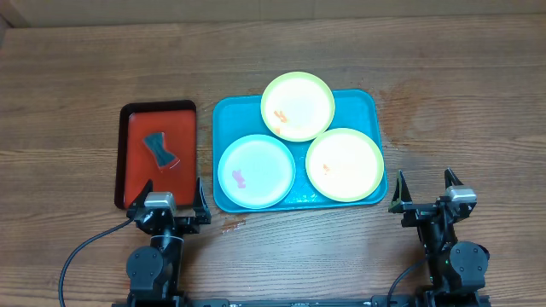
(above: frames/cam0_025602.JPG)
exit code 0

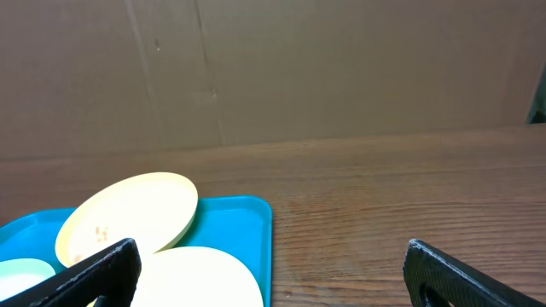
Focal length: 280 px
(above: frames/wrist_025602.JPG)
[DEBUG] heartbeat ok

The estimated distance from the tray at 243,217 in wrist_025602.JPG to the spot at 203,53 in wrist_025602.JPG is 352 mm.
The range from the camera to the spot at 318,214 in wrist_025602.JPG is 389 mm.
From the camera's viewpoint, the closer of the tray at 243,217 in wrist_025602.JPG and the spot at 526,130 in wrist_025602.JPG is the tray at 243,217 in wrist_025602.JPG.
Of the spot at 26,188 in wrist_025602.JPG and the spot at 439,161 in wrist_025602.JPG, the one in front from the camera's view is the spot at 439,161 in wrist_025602.JPG.
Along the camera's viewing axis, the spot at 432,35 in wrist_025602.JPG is 512 mm out.
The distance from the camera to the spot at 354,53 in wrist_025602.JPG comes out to 538 mm.
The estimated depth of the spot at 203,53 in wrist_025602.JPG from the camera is 563 mm.
